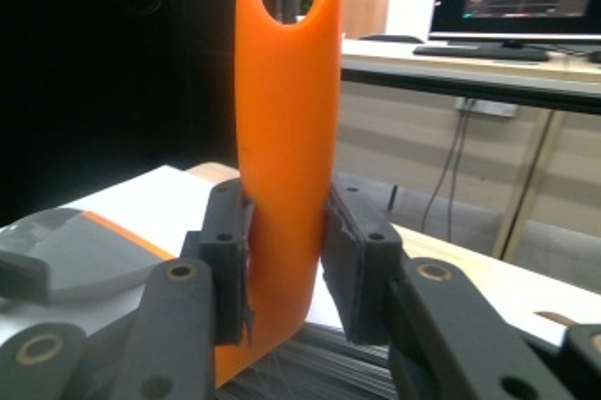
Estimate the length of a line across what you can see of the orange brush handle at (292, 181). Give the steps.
Real span ≈ 2.1 cm
Edge pixels: (241, 179), (327, 184)
Apparent span = √((327 - 241)² + (184 - 179)²) = 86 px
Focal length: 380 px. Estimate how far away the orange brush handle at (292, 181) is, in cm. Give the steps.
Depth = focal length · real span / apparent span = 380 · 2.1 / 86 = 9.3 cm
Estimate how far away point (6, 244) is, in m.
0.40
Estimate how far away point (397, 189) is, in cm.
185.6
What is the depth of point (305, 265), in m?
0.10
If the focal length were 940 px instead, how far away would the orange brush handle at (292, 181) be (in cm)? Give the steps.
Depth = focal length · real span / apparent span = 940 · 2.1 / 86 = 23.0 cm
